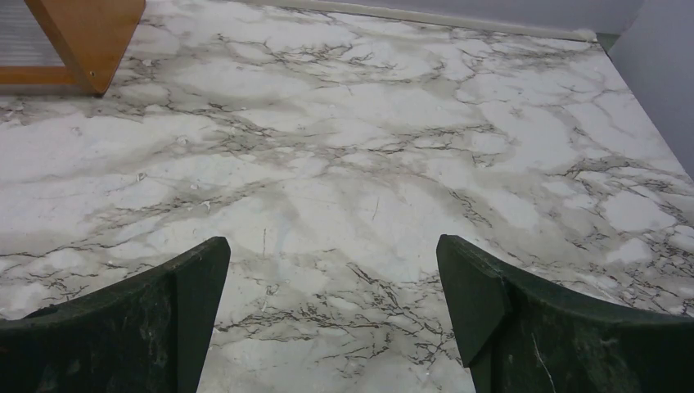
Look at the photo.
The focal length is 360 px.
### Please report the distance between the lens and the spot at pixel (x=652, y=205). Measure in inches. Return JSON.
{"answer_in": 11.3}

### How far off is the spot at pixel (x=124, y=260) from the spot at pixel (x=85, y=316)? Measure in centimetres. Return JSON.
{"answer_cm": 18.0}

